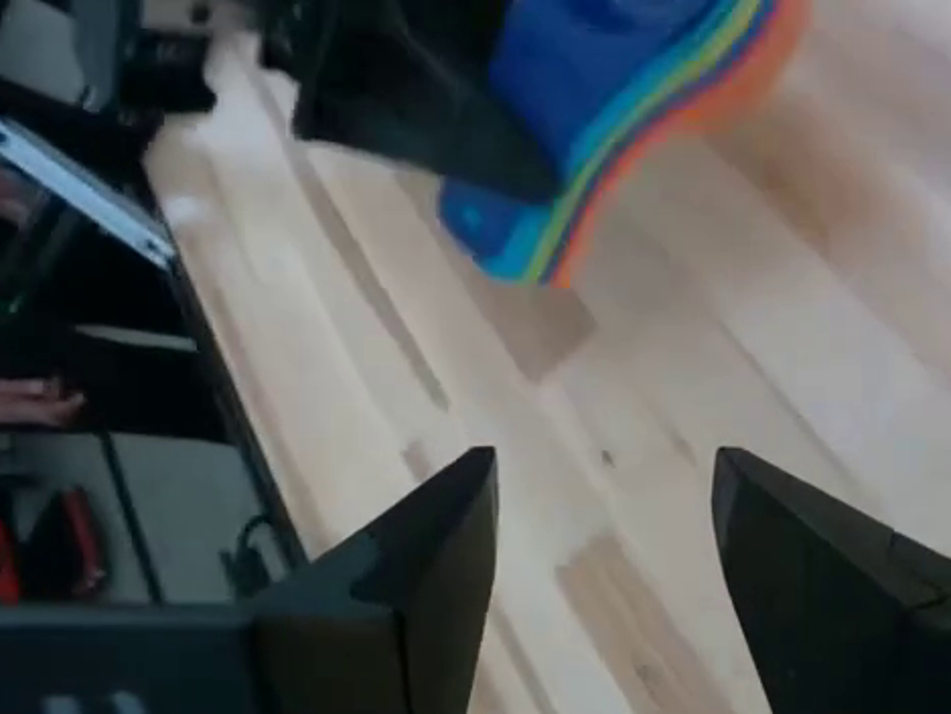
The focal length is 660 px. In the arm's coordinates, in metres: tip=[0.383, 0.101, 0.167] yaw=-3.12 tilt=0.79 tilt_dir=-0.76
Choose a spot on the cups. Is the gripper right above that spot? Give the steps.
Cups: pixel (601, 98)
Spot straight below the gripper: (840, 479)
Offset right in the image ≈ -0.029 m
Offset up in the image ≈ 0.104 m
Image right, in the arm's axes = (cos(yaw), sin(yaw)) = (cos(-3.12), sin(-3.12)) = (-1.000, -0.022)
Image up, in the arm's axes = (-sin(yaw), cos(yaw)) = (0.022, -1.000)
Move = offset right × image right + offset up × image up = -0.029 × (-1.000, -0.022) + 0.104 × (0.022, -1.000) = (0.031, -0.103) m
Goal = tip + move = (0.383, 0.101) + (0.031, -0.103) = (0.414, -0.002) m
Length of the move = √(0.031² + (-0.103)²) = 0.108 m
Lined up (within 0.02 m)? 0.108 ≥ 0.02, so no
